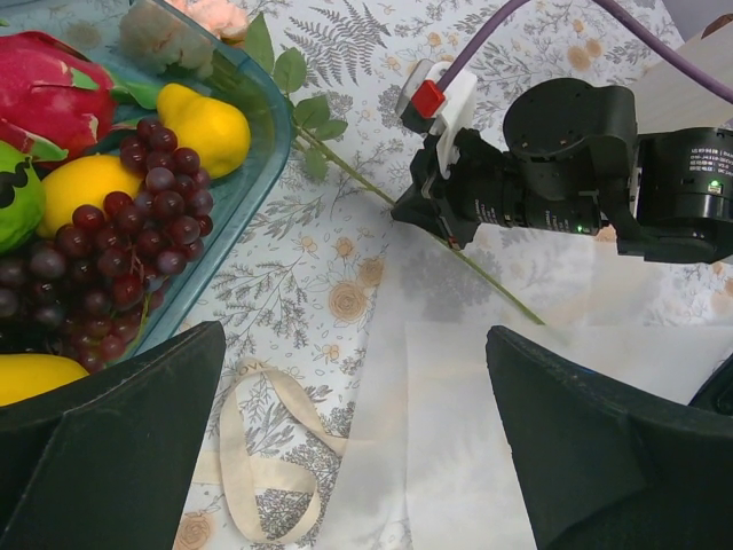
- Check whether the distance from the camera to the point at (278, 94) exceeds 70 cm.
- nope
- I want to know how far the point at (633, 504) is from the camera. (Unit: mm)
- I'd say 70 mm.
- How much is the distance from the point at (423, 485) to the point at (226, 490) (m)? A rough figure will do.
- My estimate is 0.19 m.
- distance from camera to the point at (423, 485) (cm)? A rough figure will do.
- Roughly 44 cm.
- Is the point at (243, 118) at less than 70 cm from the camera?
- yep
